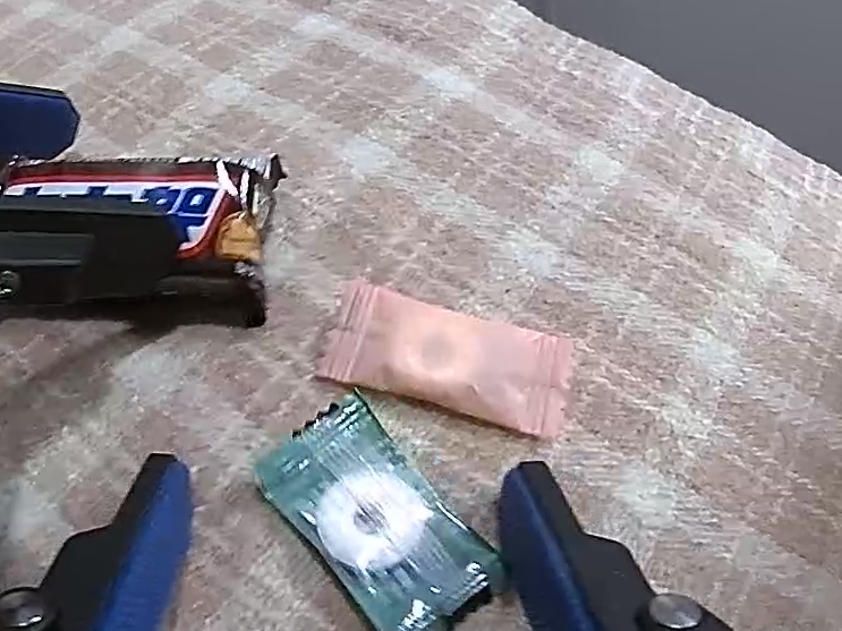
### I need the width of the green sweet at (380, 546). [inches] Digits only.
0.9

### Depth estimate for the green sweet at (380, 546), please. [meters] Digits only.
0.112

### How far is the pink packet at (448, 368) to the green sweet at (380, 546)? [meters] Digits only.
0.037

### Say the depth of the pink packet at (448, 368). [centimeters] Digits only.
13.1

